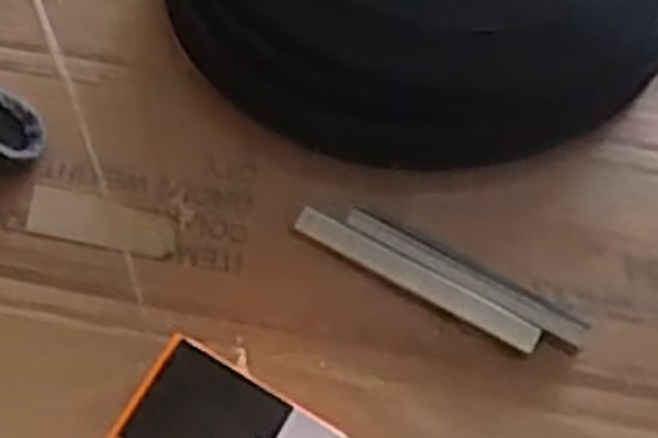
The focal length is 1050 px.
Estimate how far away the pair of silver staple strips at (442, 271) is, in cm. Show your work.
Opposite edges: (303, 208), (577, 349)
True span ≈ 10.6 cm
Span in the image = √((577 − 303)² + (349 − 208)²) = 308 px
Distance = focal length × true span / span in the image = 1050 × 10.6 / 308 = 36.1 cm
